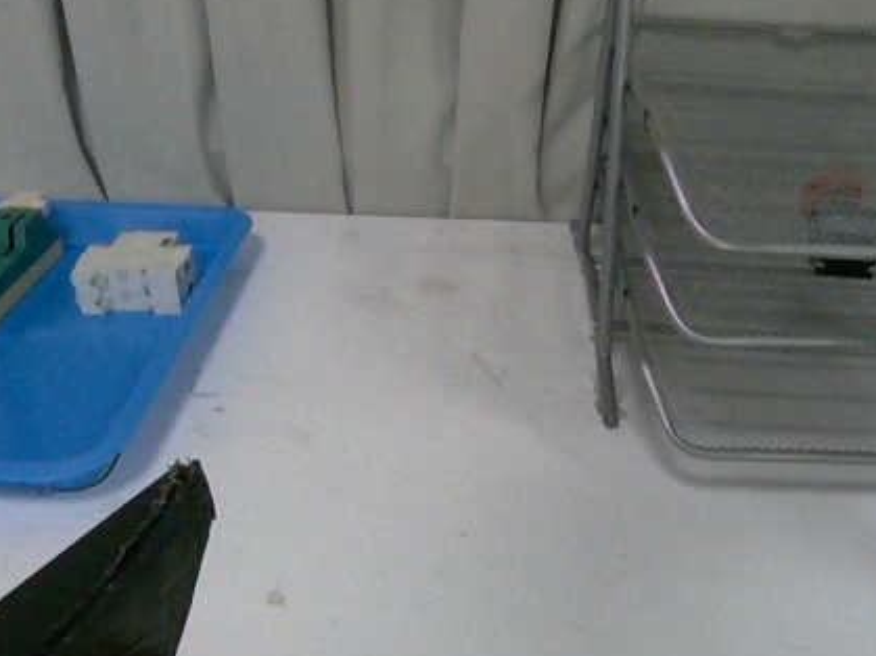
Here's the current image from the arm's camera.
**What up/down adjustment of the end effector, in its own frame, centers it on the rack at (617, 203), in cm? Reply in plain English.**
The gripper should go 14.1 cm down.

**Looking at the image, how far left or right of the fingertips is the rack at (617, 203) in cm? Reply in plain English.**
Maybe 9.1 cm to the right.

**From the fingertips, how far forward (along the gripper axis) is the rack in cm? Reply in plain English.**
It's 40.6 cm.

